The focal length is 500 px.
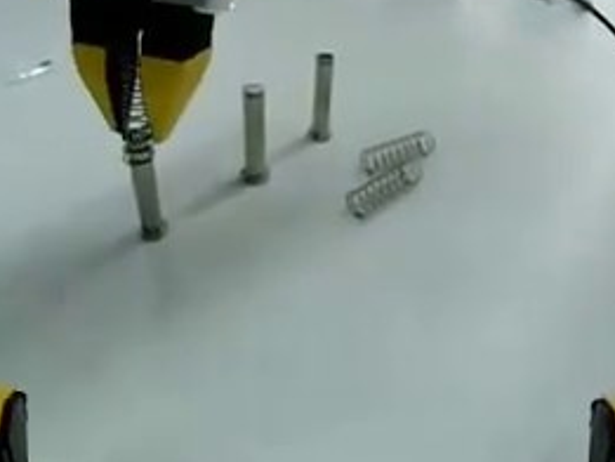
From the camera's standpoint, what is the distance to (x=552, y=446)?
0.167 meters

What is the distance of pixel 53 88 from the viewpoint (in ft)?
1.263

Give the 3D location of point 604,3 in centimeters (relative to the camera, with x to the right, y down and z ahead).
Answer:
(58.5, -43.1, 77.6)

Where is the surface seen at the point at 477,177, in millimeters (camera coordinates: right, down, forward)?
(107, -32, 302)

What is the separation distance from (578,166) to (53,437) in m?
0.352

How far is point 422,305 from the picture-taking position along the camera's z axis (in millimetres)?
224

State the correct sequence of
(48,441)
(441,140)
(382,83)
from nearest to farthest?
(48,441)
(441,140)
(382,83)

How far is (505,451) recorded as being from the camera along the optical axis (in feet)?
0.549

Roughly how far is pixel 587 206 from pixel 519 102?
0.144 m

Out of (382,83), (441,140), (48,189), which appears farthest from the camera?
(382,83)

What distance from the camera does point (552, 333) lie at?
0.210 m

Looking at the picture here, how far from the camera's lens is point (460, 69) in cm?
44.0

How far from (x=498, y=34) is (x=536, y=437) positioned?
50.2cm

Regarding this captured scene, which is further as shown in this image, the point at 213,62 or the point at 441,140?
the point at 213,62

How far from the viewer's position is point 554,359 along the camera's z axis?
0.198m

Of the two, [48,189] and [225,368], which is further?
[48,189]

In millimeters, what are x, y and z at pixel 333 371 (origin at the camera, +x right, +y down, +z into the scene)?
(10, 57, 197)

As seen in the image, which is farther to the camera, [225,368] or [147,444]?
[225,368]

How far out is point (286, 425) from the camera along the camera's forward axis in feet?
0.582

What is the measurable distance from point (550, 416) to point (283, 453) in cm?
10.7

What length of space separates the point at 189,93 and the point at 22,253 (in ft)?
0.433

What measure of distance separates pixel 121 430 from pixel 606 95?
1.620 ft

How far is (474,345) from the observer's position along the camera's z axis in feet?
0.676
